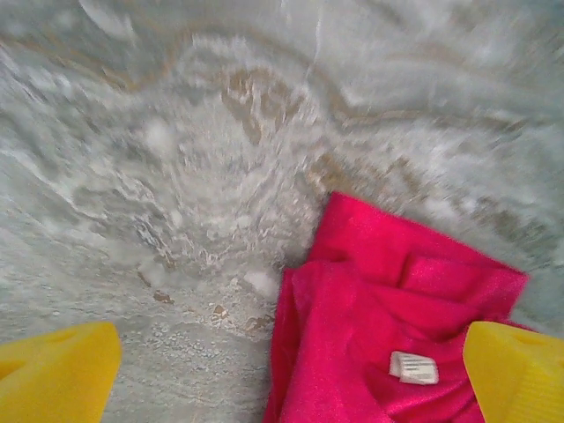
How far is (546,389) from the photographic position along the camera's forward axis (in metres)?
0.065

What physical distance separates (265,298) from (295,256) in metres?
0.033

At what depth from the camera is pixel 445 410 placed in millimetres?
231

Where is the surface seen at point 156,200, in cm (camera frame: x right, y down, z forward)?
(-7.3, -0.7, 19.5)

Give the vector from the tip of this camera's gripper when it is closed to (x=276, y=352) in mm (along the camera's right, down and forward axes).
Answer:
(-7, 52, 119)

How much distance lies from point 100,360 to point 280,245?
145 mm

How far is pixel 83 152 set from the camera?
0.181 metres

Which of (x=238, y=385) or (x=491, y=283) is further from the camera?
(x=491, y=283)

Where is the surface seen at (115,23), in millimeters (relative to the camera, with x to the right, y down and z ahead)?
(-95, -105, 190)

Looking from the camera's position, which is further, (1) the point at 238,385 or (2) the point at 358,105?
(2) the point at 358,105

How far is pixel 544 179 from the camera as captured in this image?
0.329 metres

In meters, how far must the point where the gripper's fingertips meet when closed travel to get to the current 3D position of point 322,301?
0.106

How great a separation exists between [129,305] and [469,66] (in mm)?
319

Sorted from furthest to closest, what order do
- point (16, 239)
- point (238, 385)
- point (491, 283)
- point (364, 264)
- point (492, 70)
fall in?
point (492, 70) → point (491, 283) → point (364, 264) → point (238, 385) → point (16, 239)

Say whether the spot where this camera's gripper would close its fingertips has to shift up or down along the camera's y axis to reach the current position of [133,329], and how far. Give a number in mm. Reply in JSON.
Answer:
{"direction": "down", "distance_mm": 29}

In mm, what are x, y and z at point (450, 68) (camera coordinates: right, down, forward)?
(138, -120, 287)

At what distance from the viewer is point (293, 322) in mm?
208

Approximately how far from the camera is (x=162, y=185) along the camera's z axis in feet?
0.645

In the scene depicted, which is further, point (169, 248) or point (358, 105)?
point (358, 105)

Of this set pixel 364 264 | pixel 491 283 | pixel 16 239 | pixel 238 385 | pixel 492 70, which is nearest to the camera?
pixel 16 239

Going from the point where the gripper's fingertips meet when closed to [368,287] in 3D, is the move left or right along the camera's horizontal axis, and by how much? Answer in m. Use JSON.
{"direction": "right", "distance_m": 0.054}

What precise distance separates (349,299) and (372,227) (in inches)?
2.20

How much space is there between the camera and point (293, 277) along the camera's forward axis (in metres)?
0.209

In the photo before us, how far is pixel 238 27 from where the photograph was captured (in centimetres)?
21.7

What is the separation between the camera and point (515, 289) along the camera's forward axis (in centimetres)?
27.3

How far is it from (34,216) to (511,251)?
1.171ft

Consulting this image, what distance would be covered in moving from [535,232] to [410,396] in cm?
21.0
